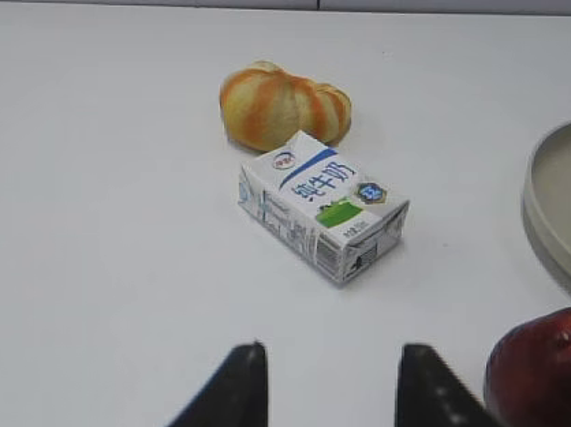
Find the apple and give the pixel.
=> (563, 378)
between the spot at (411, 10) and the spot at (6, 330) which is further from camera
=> spot at (411, 10)
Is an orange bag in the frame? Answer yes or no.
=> No
